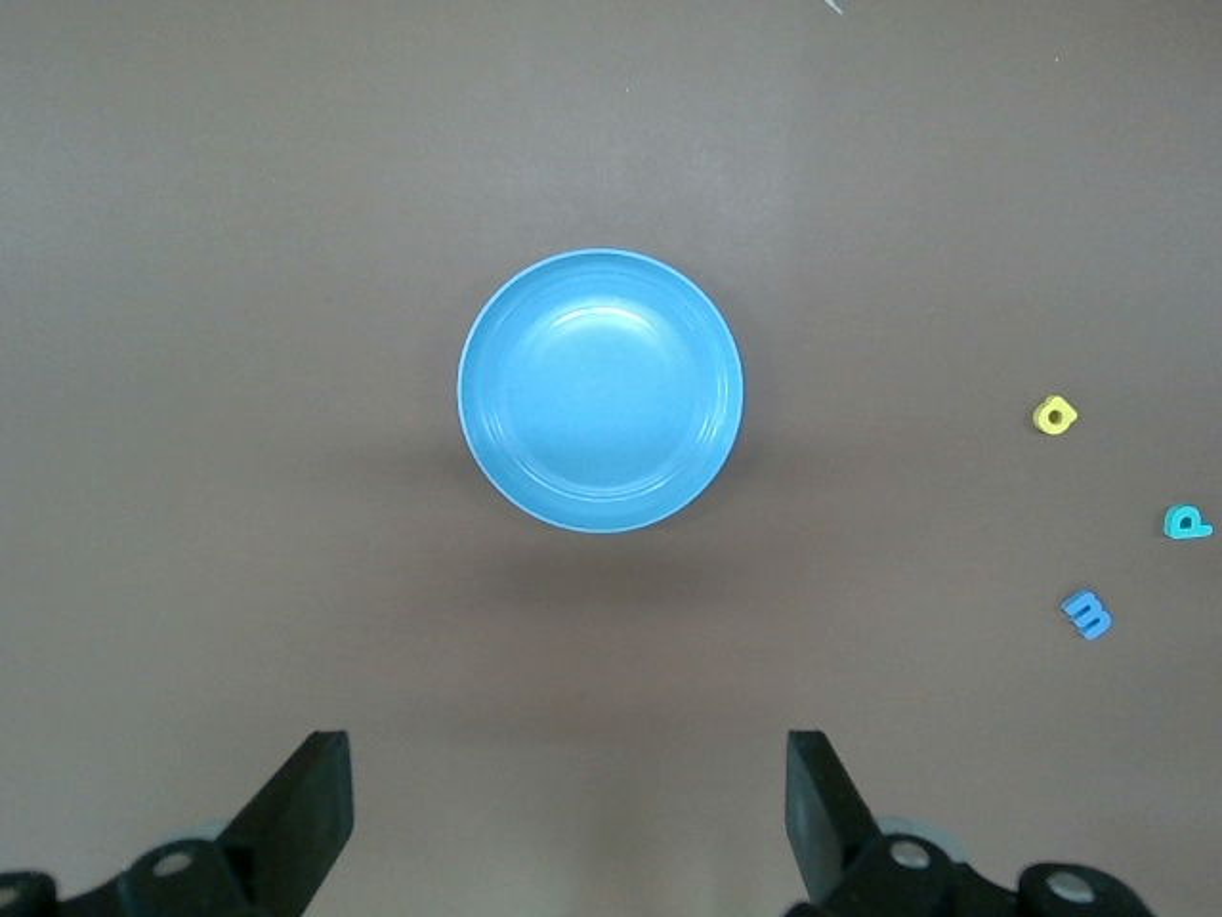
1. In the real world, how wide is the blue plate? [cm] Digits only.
19.6
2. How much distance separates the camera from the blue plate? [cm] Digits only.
52.7
